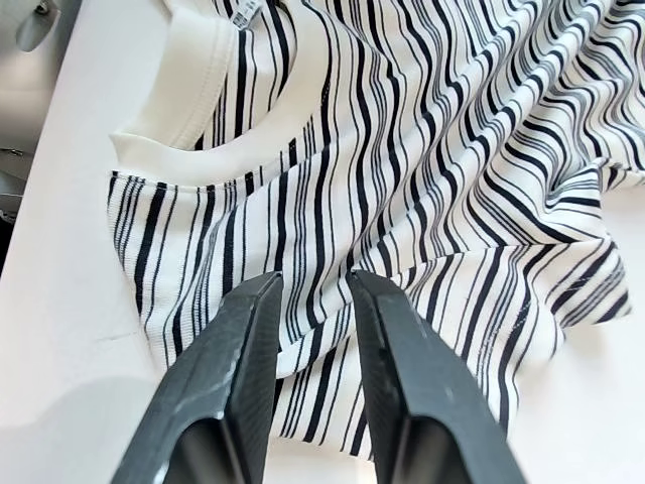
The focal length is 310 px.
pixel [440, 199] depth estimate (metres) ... 0.16
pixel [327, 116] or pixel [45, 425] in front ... pixel [45, 425]
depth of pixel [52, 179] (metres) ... 0.14
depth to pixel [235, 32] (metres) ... 0.14
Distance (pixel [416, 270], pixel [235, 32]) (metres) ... 0.14
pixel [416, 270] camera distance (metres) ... 0.15
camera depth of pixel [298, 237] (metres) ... 0.14
